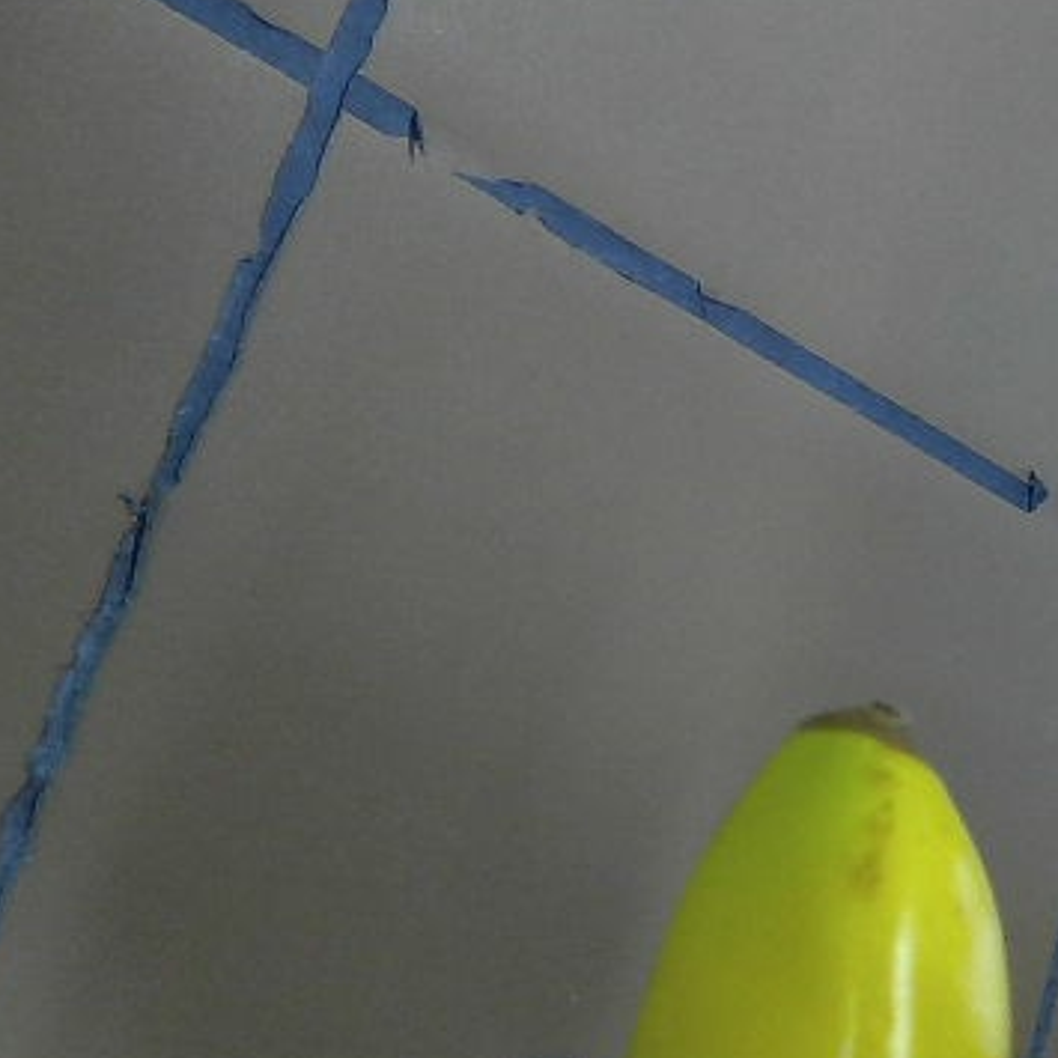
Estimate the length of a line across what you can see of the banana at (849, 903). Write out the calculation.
Actual span ≈ 3.5 cm
Opposite edges: (683, 903), (993, 903)
Span in pixels = 993 − 683 = 310 px
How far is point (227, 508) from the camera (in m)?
0.321
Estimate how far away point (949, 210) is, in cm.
48.2
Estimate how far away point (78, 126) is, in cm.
29.7
